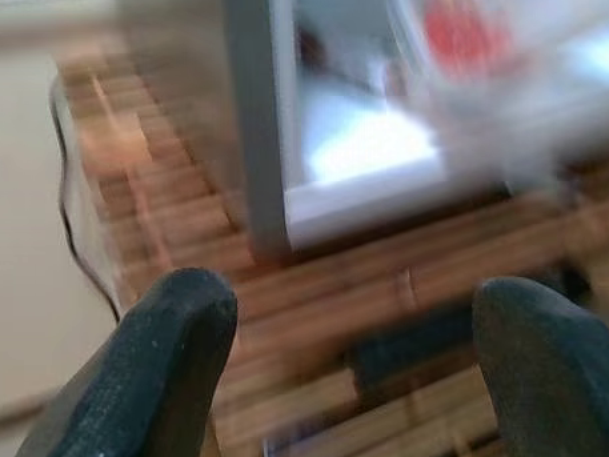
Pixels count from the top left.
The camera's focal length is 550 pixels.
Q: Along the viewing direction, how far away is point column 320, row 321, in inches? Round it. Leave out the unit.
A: 11
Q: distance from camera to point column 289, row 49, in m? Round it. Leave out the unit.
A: 0.27
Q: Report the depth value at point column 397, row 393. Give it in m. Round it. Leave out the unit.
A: 0.46
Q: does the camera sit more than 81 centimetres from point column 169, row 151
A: nope
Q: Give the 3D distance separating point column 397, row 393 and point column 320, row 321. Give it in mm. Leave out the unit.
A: 213
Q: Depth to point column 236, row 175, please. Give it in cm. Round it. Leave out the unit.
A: 31
